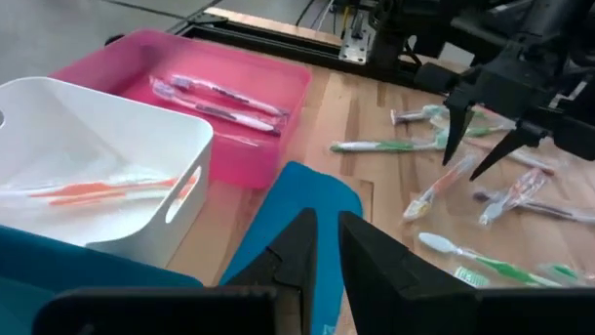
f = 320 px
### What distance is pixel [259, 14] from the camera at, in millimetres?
3169 millimetres.

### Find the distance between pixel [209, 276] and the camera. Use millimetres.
263 millimetres.

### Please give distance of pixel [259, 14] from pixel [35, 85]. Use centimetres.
323.2 centimetres.

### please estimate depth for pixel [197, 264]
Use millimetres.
270 millimetres.

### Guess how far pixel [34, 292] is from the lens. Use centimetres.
22.9 centimetres.

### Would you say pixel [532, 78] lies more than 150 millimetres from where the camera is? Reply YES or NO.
YES.

